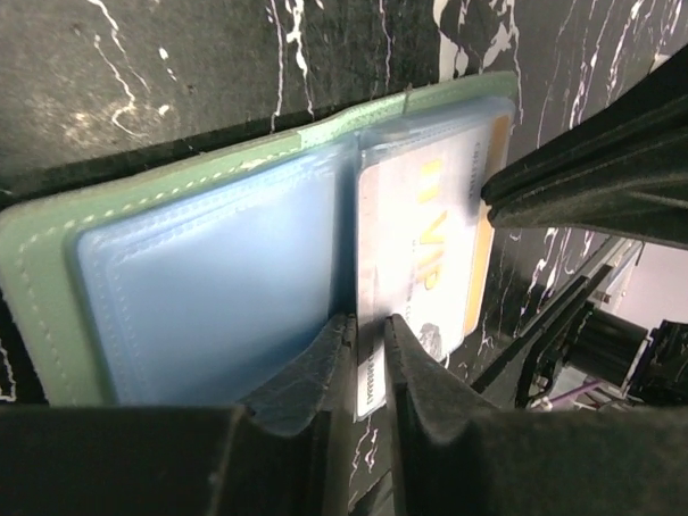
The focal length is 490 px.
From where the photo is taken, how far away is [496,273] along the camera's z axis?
25.1 centimetres

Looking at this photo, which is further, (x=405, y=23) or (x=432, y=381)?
(x=405, y=23)

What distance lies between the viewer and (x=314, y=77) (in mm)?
110

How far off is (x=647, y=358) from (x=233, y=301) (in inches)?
16.50

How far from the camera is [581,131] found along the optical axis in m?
0.134

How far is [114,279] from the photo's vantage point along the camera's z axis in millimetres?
85

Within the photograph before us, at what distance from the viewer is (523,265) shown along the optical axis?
282 millimetres

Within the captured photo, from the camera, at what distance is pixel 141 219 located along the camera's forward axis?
8.5 cm

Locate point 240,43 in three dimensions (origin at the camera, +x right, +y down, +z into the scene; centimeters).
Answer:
(-1.9, -4.0, 9.4)

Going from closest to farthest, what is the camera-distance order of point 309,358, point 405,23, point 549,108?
point 309,358
point 405,23
point 549,108

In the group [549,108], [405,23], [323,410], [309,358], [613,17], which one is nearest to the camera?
[323,410]

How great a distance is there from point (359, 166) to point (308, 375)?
5.5cm

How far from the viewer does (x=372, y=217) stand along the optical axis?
131 millimetres

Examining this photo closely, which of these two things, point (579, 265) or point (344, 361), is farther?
point (579, 265)

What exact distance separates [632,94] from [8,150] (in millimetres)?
139

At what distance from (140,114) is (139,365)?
0.046 meters

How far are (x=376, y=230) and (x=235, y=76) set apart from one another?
0.056 metres

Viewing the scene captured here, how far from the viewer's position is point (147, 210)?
88mm

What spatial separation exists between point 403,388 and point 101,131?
65 mm

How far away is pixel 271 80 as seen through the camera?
0.335ft

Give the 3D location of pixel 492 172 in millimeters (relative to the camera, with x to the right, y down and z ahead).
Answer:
(51, -29, 166)

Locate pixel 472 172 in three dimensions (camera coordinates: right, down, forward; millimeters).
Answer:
(41, -28, 156)

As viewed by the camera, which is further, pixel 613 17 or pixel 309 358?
pixel 613 17
